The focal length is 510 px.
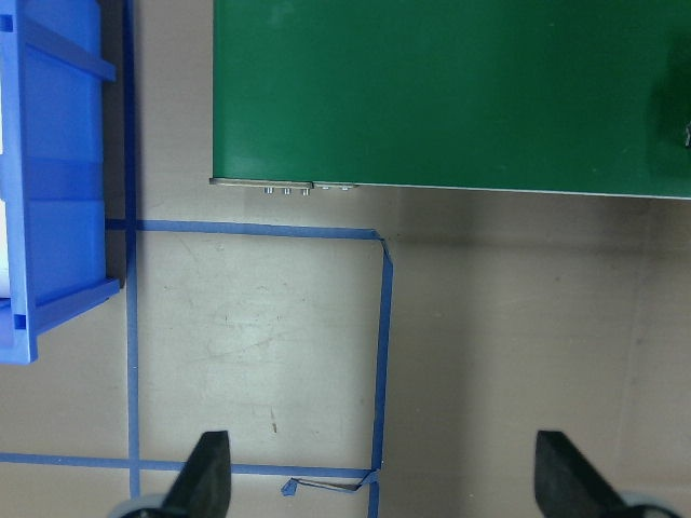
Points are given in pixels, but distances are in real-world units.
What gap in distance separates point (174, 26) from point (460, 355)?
1.280ft

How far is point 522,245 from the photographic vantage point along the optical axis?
0.464m

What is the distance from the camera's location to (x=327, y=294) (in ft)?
1.551

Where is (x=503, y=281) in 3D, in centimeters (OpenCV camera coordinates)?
(13.9, 2.0, 47.1)

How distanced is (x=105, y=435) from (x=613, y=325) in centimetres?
51.0

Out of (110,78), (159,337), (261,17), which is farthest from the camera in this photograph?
(159,337)

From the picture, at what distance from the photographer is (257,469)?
50.8cm

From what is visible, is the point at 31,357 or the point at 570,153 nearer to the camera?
the point at 31,357

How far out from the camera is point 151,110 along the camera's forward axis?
17.20 inches

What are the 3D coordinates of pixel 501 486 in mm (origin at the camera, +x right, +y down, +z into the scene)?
(152, 234, 521)

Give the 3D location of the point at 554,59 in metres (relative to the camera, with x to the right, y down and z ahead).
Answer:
(0.148, -0.148, 0.372)

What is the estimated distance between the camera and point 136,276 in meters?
0.468

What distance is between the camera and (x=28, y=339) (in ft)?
1.102

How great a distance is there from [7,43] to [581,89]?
0.392 meters

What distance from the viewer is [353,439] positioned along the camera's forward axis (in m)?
0.505

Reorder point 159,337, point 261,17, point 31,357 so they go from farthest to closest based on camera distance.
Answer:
point 159,337 → point 261,17 → point 31,357

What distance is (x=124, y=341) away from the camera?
48.1cm

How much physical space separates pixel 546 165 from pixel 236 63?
0.246 meters

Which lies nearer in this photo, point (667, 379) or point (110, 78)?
point (110, 78)

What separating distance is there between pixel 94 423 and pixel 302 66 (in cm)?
39.7

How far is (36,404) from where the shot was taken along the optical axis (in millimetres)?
494

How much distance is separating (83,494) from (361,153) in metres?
0.449

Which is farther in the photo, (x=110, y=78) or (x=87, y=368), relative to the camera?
(x=87, y=368)
